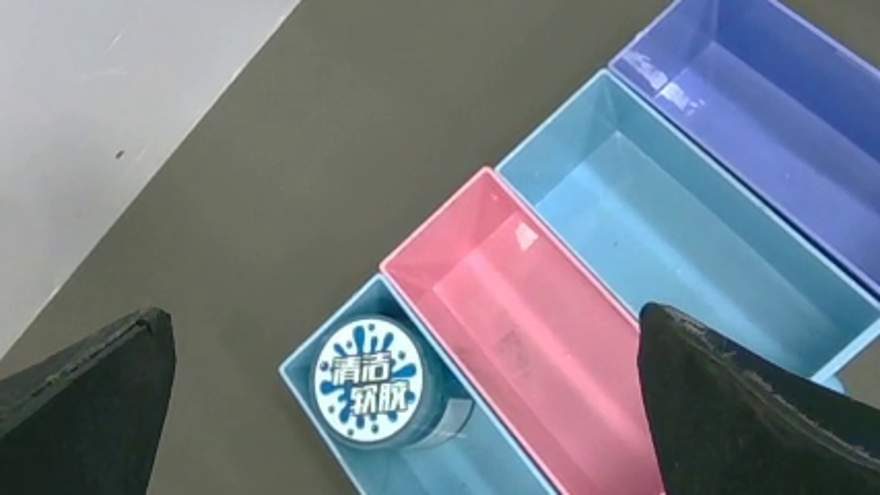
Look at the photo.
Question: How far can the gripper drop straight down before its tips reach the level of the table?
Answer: ~29.8 centimetres.

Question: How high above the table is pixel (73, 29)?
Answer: ~12.5 centimetres.

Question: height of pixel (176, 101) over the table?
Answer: ~2.8 centimetres.

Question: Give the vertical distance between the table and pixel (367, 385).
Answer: ~7.4 centimetres.

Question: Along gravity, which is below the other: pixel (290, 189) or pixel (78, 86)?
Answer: Pixel (290, 189).

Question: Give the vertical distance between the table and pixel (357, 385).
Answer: ~7.4 centimetres.

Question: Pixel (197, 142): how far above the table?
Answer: ~0.0 centimetres.

